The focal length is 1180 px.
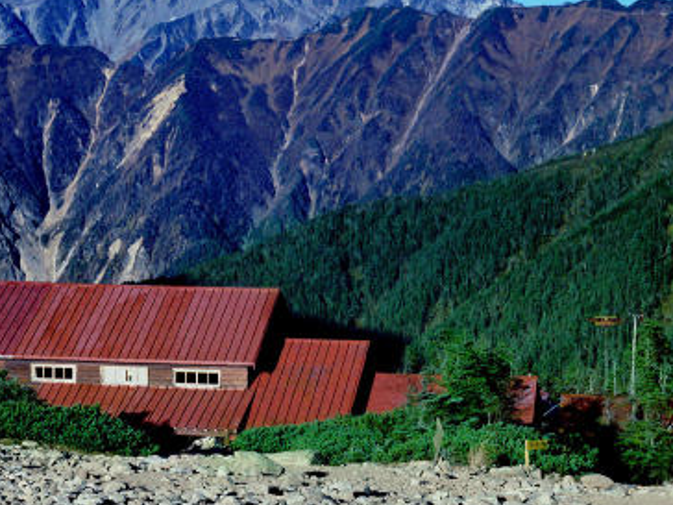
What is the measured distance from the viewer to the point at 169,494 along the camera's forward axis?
18879 millimetres

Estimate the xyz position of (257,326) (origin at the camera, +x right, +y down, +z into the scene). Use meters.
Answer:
(-3.10, 2.91, 46.25)

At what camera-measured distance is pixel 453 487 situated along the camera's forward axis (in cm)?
2151

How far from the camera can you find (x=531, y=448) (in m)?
25.2

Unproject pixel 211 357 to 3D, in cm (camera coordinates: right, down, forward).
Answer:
(-480, 405, 4511)

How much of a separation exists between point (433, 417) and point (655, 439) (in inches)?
654

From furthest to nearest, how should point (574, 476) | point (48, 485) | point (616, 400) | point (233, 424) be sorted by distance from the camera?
point (616, 400) → point (233, 424) → point (574, 476) → point (48, 485)

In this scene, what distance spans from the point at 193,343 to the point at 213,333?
880 millimetres

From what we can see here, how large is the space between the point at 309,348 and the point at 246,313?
2870 mm

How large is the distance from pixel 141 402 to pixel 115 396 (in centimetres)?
124

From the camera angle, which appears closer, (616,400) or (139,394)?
(139,394)

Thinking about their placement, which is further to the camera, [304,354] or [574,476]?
[304,354]

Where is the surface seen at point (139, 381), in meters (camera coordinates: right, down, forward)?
(-7.80, 5.13, 46.43)

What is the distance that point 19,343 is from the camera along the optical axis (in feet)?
156

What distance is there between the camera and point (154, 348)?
4619 centimetres

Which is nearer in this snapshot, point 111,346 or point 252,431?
point 252,431

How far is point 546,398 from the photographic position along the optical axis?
5322cm

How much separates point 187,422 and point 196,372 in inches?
118

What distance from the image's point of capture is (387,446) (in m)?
27.1

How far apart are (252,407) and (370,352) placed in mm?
6408

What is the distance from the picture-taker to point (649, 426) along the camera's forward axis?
4457 cm

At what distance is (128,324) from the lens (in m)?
47.6

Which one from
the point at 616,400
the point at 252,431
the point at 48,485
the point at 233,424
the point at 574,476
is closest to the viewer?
the point at 48,485
